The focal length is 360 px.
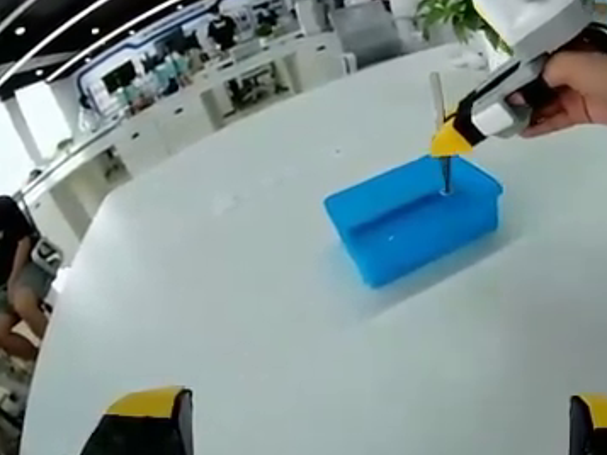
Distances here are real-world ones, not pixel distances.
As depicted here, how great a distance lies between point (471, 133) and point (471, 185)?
136 millimetres

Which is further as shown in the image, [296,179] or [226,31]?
[226,31]

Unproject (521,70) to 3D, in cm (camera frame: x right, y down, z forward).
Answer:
(14.9, -11.4, 20.3)

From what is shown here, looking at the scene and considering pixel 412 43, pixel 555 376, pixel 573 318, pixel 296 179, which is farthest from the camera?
pixel 412 43

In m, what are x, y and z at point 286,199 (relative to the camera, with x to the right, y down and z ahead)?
(-0.028, -0.044, 0.576)

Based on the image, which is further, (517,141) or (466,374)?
(517,141)

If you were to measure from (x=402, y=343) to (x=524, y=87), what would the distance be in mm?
233

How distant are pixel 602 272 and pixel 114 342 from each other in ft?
1.996

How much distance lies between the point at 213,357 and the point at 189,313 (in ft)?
0.305

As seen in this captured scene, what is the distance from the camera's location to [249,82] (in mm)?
4103

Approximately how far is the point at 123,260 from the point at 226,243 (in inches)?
10.50

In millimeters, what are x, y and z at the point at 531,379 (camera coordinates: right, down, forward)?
(166, 119, 214)

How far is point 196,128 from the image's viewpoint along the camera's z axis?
2.491m

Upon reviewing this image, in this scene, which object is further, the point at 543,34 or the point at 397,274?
the point at 397,274

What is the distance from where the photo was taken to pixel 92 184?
304.2cm

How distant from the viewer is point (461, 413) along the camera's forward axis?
8.74 inches

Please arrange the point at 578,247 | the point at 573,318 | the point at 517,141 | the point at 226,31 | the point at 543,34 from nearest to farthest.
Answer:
the point at 543,34, the point at 573,318, the point at 578,247, the point at 517,141, the point at 226,31

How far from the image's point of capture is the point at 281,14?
446.3 centimetres

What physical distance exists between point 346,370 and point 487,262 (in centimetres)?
17.5

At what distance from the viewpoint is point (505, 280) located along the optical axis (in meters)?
0.295

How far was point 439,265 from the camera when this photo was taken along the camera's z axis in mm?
345

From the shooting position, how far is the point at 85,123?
4.320 meters

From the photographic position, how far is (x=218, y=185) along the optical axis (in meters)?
0.736
